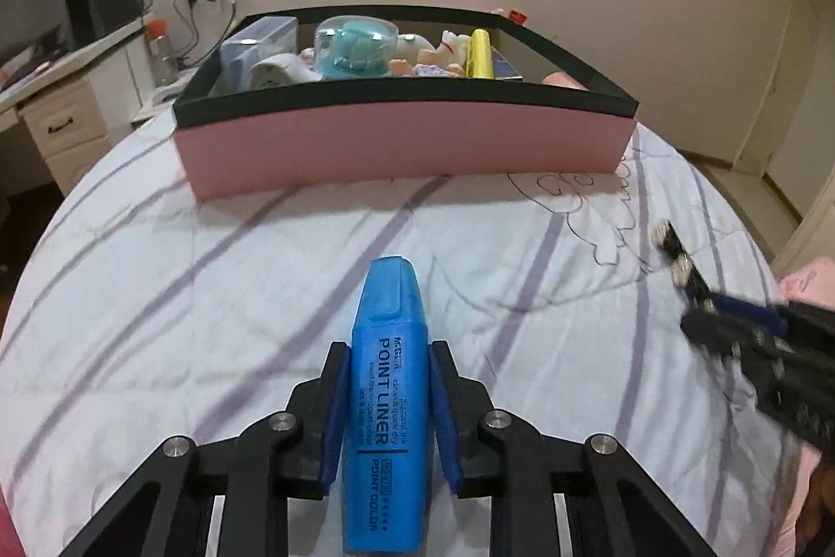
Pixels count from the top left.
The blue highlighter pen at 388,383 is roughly 2.3 cm across.
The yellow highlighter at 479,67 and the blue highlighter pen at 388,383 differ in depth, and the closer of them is the blue highlighter pen.
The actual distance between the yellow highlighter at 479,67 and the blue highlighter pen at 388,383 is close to 19.7 cm.
